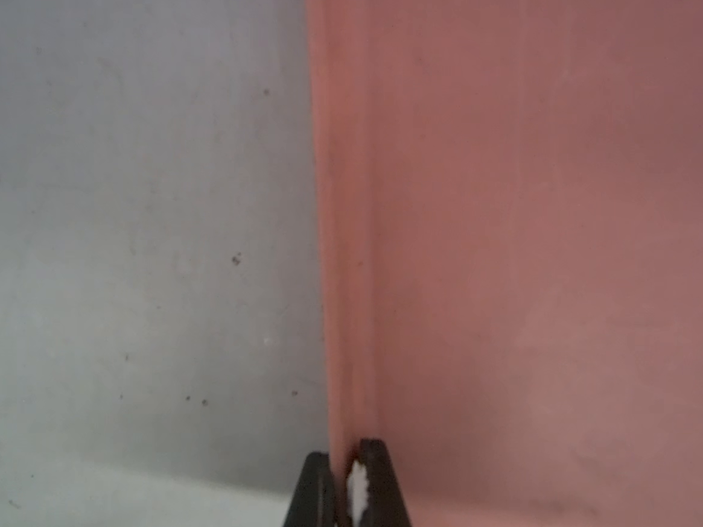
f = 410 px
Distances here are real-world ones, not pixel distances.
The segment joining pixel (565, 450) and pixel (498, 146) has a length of 70 mm.
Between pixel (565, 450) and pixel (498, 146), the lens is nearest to pixel (498, 146).
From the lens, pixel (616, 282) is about 90 mm away.
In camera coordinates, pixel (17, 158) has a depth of 85 mm.
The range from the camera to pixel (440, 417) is 103 mm.
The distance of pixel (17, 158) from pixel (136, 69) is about 36 mm.
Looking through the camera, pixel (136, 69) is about 79 mm away.
